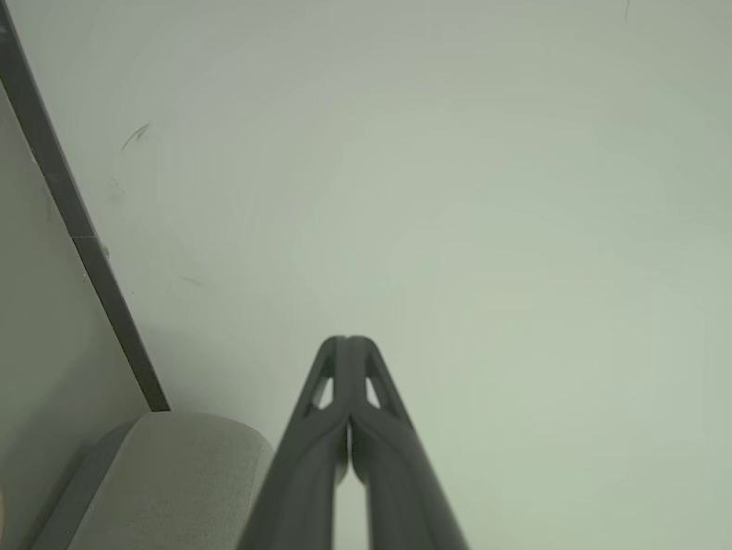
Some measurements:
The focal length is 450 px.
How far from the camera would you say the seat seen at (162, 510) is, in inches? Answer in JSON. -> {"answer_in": 25.7}
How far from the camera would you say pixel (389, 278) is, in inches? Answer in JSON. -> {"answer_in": 32.3}
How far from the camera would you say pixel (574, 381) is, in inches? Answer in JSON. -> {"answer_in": 35.7}
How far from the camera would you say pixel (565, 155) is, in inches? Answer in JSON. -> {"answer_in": 28.8}
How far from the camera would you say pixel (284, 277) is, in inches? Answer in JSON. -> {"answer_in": 32.3}
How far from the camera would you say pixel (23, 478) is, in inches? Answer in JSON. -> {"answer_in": 25.5}
